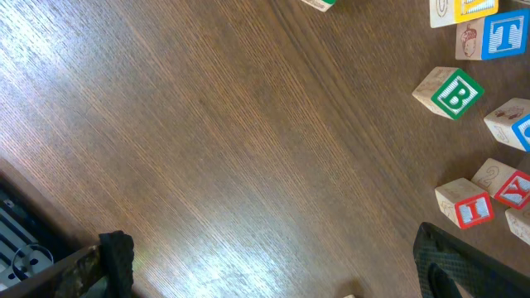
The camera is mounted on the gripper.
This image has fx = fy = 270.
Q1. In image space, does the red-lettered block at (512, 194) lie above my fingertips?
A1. yes

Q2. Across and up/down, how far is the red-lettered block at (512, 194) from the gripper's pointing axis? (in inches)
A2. right by 8.6 inches; down by 2.7 inches

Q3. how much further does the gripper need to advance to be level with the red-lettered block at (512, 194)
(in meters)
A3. ~0.125 meters

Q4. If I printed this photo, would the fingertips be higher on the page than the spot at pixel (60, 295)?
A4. yes

